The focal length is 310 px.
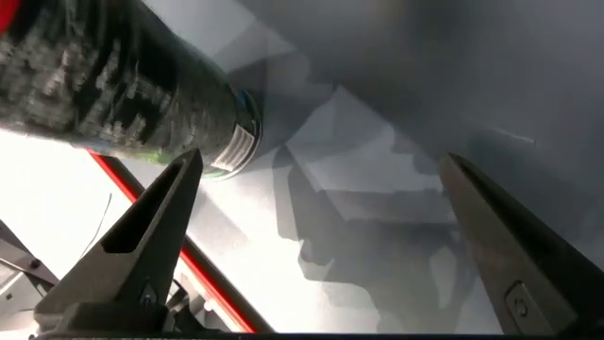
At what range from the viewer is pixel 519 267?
78 millimetres

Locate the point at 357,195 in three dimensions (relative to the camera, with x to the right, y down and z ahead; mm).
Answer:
(35, 15, 190)

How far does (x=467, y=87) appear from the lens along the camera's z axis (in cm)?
19.0

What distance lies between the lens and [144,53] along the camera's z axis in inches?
3.92

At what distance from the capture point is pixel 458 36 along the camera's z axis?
19.7cm

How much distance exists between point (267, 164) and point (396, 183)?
8.5cm

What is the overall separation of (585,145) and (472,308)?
4.50 inches

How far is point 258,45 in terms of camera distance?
0.715 feet

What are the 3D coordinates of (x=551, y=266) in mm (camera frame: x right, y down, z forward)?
(59, 23, 72)

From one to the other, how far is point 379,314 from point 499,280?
10.6cm

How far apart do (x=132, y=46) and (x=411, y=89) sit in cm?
15.9

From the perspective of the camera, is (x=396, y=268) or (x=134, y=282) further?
(x=396, y=268)

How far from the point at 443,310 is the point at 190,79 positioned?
0.175m

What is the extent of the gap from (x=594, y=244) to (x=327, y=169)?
0.152 metres

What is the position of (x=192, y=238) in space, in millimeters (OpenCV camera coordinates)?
(-76, 48, 216)

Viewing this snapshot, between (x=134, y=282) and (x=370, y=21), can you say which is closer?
(x=134, y=282)

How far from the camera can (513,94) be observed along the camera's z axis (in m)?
0.186

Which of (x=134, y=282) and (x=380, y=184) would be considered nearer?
(x=134, y=282)

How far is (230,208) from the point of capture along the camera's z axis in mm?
213

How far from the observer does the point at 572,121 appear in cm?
17.8

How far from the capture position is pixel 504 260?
8.4cm
